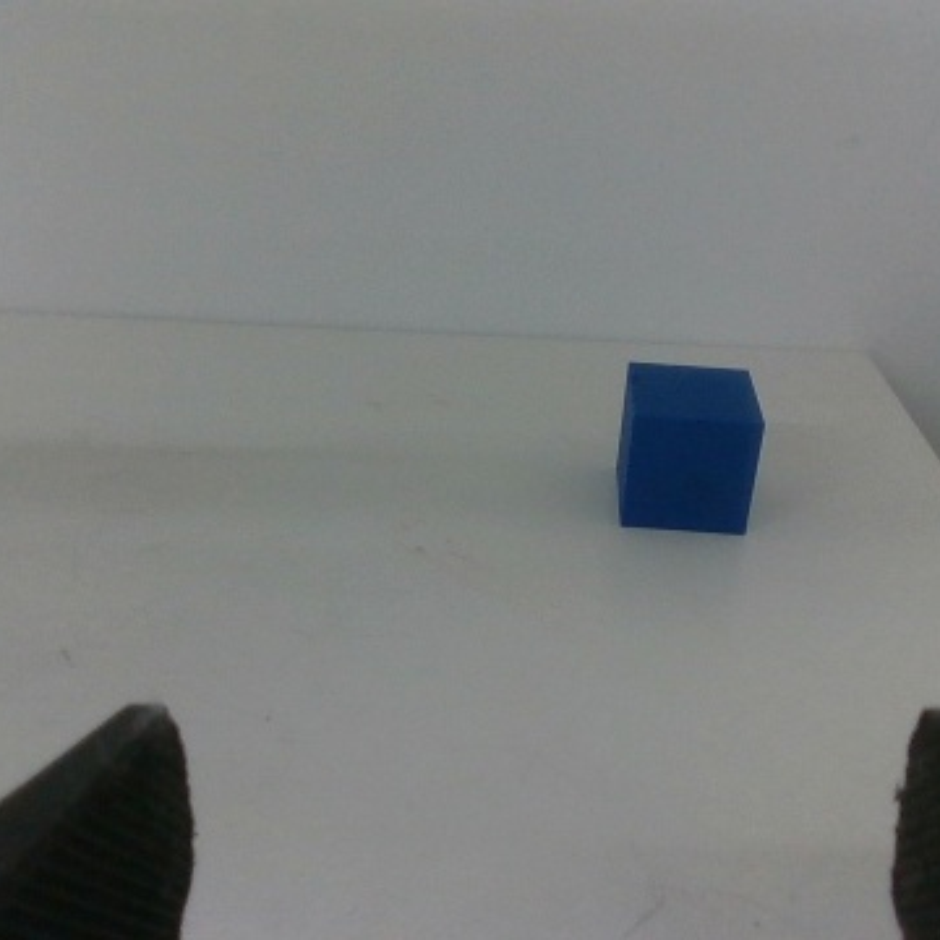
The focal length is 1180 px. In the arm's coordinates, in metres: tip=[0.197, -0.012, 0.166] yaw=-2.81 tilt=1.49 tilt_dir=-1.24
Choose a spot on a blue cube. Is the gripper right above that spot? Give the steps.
Blue cube: pixel (690, 447)
Going straight down, the gripper lands: below the image
Gap right in the image ≈ 0.075 m
Gap up in the image ≈ 0.320 m
Image right, in the arm's axes = (cos(yaw), sin(yaw)) = (cos(-2.81), sin(-2.81)) = (-0.946, -0.326)
Image up, in the arm's axes = (-sin(yaw), cos(yaw)) = (0.326, -0.946)
Move = gap right · image right + gap up · image up = 0.075 · (-0.946, -0.326) + 0.320 · (0.326, -0.946) = (0.033, -0.327) m
New position = tip + move = (0.197, -0.012) + (0.033, -0.327) = (0.230, -0.339) m
Distance to move = √(0.033² + (-0.327)²) = 0.329 m
Lined up (within 0.02 m)? 0.329 ≥ 0.02, so no
